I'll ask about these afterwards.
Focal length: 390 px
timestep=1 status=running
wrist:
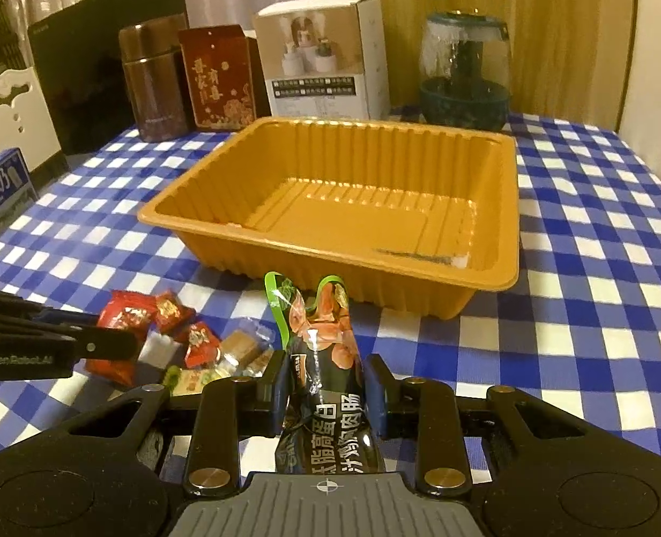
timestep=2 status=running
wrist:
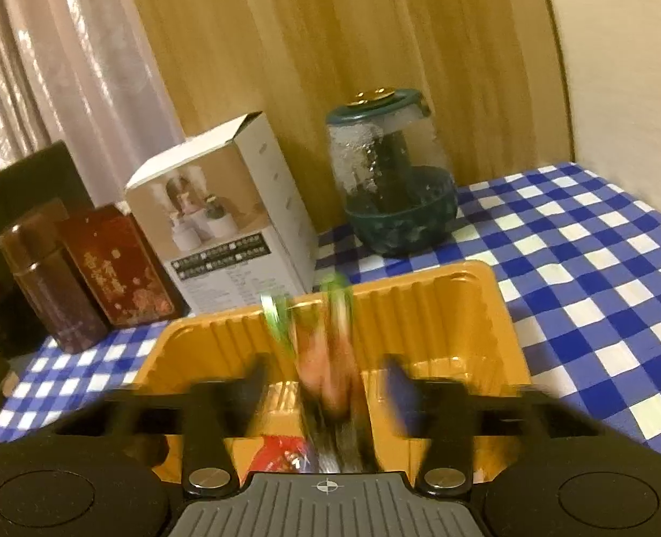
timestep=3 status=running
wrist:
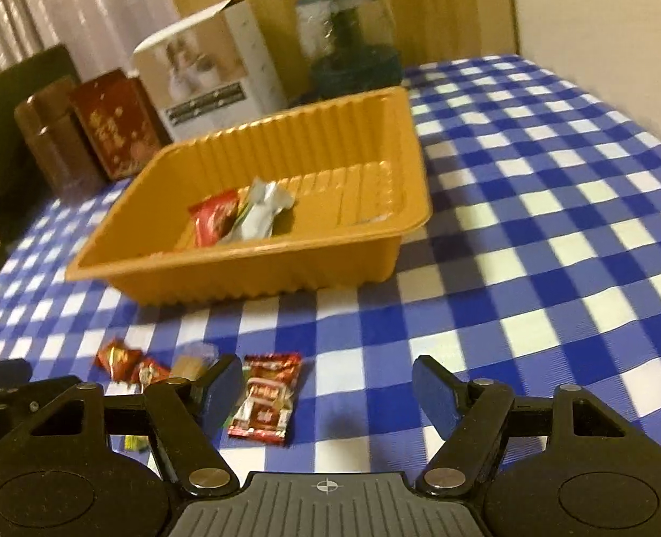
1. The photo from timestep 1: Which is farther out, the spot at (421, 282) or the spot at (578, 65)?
The spot at (578, 65) is the farther one.
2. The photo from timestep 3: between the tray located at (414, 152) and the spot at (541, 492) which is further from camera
The tray located at (414, 152) is the farther one.
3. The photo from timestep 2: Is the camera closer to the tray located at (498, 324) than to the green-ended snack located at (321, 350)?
no
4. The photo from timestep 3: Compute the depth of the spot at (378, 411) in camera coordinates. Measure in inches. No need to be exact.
It's 8 inches away.
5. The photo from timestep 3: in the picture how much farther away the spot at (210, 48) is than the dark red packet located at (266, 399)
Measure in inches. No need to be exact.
About 8 inches.
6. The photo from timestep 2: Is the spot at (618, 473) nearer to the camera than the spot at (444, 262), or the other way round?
It's the spot at (618, 473).
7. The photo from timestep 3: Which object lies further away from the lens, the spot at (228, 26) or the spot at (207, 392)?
The spot at (228, 26), I'd say.
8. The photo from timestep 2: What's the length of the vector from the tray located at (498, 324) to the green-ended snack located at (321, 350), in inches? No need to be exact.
That's roughly 5 inches.
